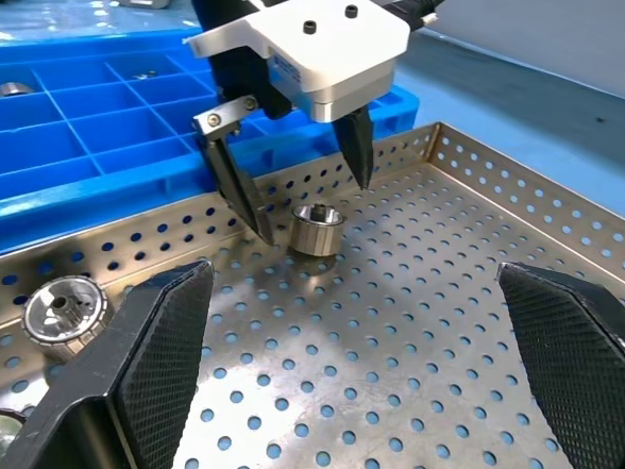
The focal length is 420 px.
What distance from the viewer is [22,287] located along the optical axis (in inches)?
7.92

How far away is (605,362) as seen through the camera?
66 millimetres

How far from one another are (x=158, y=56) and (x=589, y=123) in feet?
1.64

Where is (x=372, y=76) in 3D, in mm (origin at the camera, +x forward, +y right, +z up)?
(154, 22, 58)

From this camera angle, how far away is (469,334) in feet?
0.78

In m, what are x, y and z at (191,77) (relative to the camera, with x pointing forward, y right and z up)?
(0.378, -0.110, 0.143)

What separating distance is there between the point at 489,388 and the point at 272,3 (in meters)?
0.21

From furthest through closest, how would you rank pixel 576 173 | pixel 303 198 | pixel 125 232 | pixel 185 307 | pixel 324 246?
pixel 576 173 > pixel 303 198 > pixel 324 246 > pixel 125 232 > pixel 185 307

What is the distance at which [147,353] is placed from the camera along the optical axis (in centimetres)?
6.5

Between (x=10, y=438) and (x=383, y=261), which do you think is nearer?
(x=10, y=438)

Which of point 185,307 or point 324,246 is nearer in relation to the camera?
point 185,307

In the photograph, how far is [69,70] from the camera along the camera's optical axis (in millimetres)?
363

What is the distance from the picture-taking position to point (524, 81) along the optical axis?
1.990 ft

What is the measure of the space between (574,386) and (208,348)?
172mm

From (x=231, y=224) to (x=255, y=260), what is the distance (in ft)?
0.10

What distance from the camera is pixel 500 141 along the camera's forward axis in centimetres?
44.1

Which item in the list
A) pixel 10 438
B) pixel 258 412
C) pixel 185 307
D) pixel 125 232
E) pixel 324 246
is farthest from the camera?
pixel 324 246

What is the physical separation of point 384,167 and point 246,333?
0.19m

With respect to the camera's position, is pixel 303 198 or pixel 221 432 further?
pixel 303 198

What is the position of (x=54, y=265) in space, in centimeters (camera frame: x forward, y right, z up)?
(20.5, -12.8, -1.5)

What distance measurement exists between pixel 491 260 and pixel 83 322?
0.26 m

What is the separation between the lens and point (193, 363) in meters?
0.09

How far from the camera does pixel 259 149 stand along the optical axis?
0.832 ft
